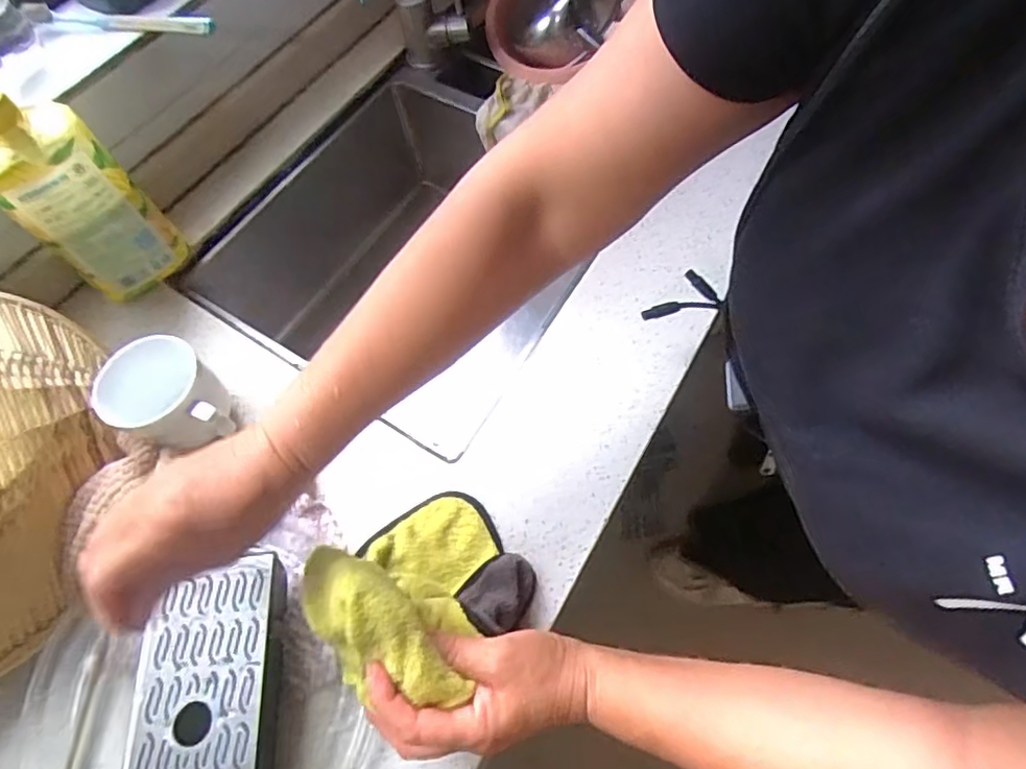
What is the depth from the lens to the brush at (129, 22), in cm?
60.4
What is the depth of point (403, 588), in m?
0.358
